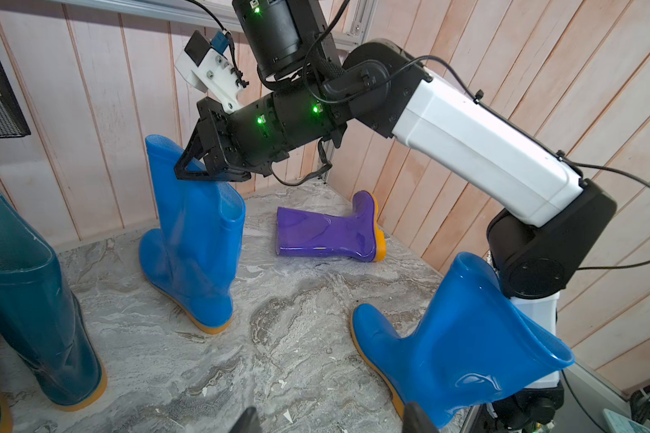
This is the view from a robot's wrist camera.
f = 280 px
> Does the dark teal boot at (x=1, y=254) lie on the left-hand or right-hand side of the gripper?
Left
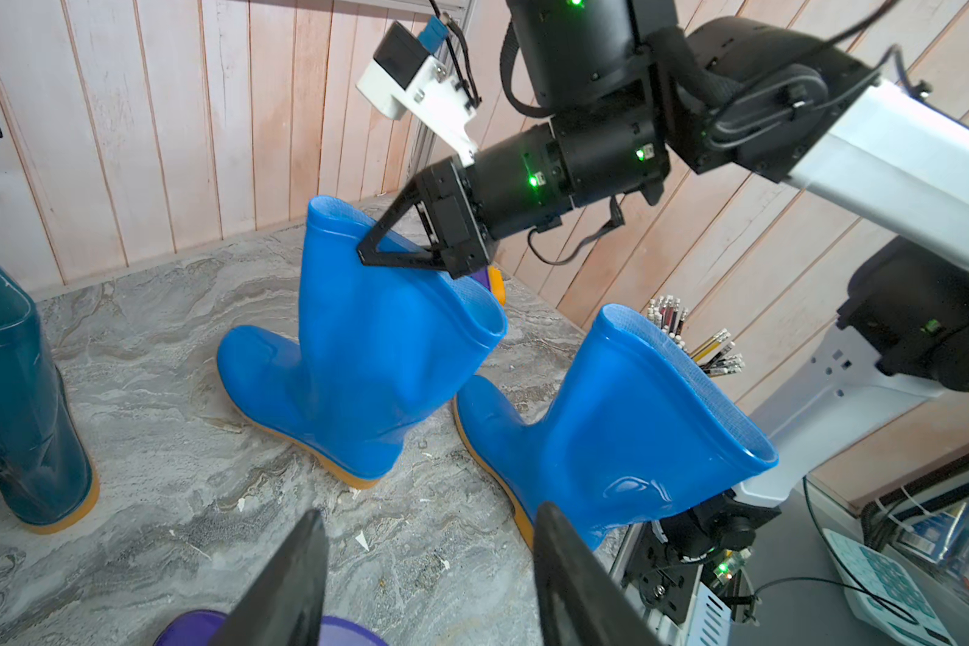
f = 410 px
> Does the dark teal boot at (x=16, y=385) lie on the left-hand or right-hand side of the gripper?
Left
